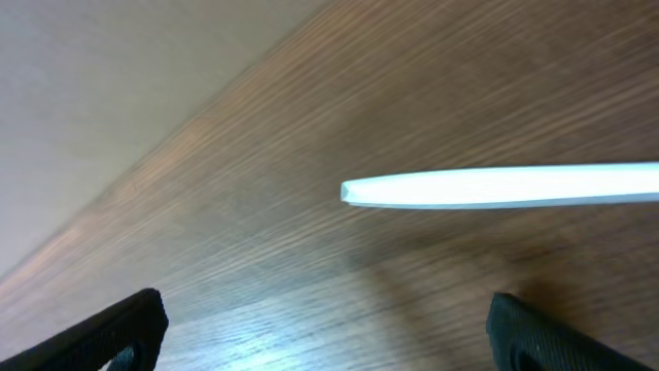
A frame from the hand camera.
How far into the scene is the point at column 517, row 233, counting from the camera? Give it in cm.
10
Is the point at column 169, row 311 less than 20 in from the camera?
yep
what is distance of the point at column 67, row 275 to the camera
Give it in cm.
23
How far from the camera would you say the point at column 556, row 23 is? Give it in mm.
109
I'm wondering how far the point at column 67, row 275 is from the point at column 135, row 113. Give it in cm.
13
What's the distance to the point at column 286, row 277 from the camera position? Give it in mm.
138
